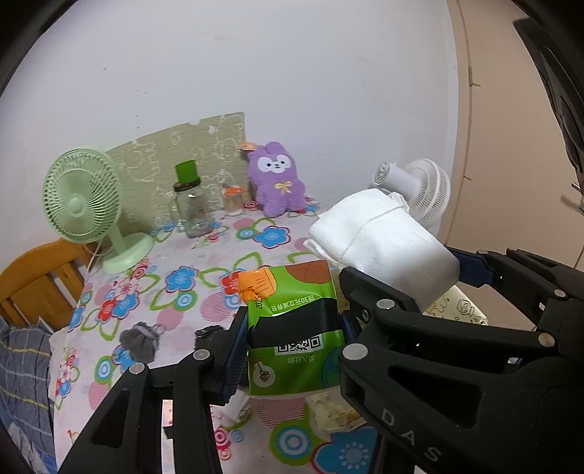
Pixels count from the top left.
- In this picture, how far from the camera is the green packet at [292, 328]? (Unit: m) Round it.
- 0.10 metres
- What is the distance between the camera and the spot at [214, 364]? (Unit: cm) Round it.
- 7 centimetres
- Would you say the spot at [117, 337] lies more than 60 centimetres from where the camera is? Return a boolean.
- false
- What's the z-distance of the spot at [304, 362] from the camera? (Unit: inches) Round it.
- 4 inches
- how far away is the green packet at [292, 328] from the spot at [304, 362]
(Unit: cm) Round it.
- 2 centimetres
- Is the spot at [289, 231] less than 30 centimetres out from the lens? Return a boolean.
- false
